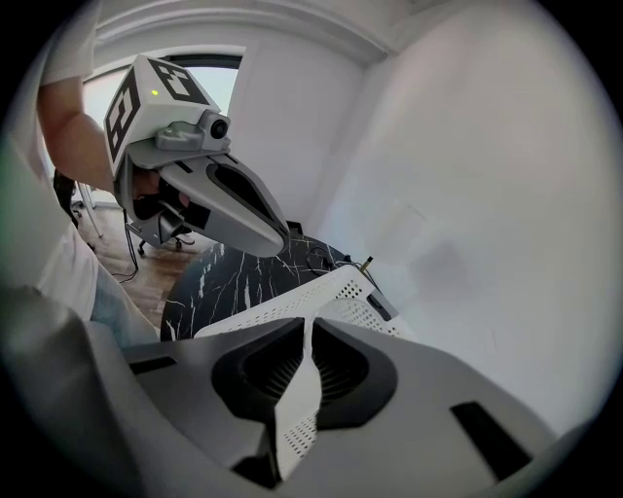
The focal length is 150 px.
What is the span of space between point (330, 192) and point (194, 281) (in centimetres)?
121.9

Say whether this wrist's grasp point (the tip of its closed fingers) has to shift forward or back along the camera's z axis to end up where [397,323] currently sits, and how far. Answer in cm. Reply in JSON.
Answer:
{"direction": "forward", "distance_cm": 18.2}

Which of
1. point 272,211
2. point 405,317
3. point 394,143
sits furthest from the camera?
point 394,143

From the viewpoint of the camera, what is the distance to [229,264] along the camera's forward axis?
0.49 metres

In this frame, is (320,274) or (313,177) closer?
(320,274)

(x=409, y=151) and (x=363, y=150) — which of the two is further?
(x=363, y=150)

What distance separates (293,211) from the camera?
1855mm

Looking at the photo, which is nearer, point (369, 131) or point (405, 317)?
point (405, 317)

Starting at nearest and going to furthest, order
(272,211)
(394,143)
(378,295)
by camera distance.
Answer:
(272,211) → (378,295) → (394,143)

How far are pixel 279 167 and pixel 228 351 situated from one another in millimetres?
1669

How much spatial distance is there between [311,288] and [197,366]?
0.26 metres

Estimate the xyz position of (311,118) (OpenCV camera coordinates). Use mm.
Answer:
(-5, -1213, 1113)

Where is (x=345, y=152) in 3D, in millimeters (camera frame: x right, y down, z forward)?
(273, -803, 1093)

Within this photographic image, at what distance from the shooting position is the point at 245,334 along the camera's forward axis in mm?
72

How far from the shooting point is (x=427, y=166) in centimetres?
45.5

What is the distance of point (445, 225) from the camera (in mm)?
400

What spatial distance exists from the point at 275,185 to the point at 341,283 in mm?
1505

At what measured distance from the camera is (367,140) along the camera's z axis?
818 mm

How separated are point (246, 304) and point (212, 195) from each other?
1.349 feet

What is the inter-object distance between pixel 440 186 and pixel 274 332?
0.65 m

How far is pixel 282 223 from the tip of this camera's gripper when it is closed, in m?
0.08

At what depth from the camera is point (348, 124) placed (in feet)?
3.46

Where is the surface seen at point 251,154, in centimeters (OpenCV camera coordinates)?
(-60.3, -93.2, 125.8)

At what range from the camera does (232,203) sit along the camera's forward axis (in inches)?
3.55

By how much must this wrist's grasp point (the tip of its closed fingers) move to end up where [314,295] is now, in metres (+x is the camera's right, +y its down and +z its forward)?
(0.013, 0.058, 0.229)

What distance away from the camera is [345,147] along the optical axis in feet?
3.60

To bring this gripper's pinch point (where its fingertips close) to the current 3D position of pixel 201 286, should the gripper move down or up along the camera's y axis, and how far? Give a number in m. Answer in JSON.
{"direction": "down", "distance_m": 0.068}
